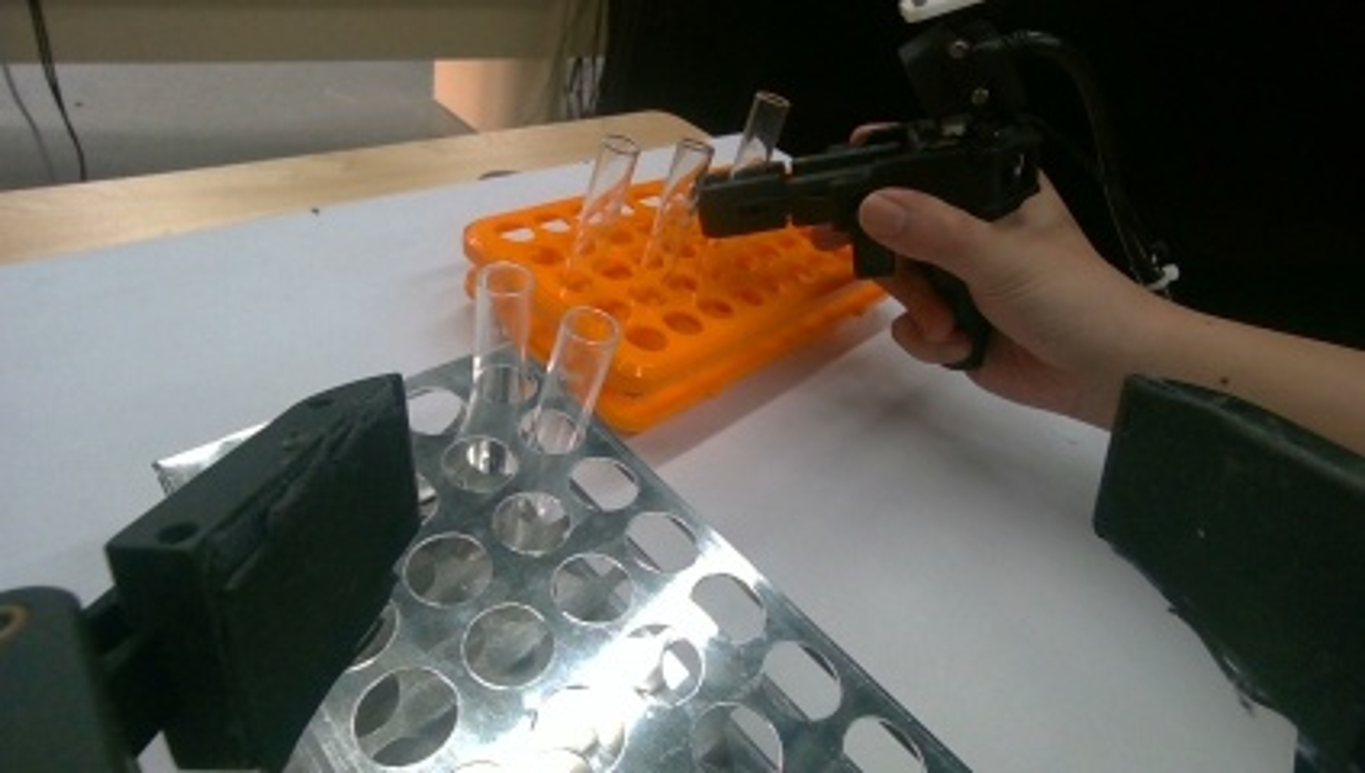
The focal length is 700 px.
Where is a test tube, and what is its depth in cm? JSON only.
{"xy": [590, 330], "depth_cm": 18.2}
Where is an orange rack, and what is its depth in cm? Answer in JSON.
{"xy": [751, 294], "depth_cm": 33.7}
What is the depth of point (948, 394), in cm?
39.7
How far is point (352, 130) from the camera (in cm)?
193.3
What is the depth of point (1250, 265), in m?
0.889
